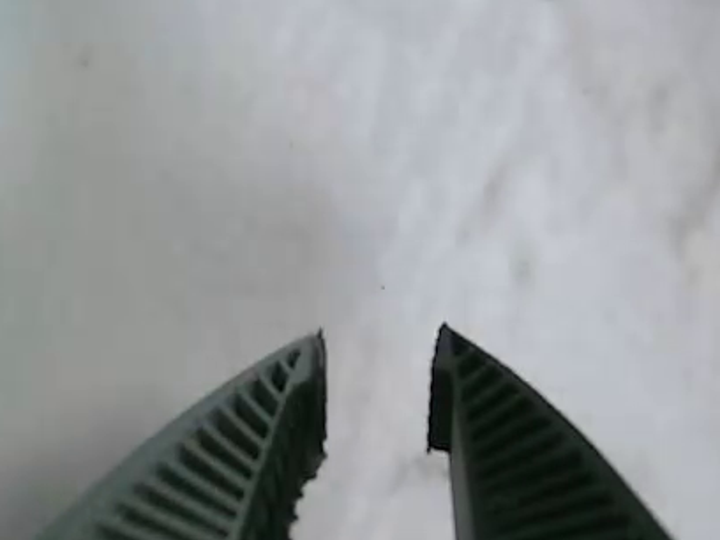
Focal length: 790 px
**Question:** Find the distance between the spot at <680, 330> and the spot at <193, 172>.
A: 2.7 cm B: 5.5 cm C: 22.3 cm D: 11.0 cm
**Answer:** D

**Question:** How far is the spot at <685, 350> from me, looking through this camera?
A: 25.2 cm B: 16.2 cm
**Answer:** B

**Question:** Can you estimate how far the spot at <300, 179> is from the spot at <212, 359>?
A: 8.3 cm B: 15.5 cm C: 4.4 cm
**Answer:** C

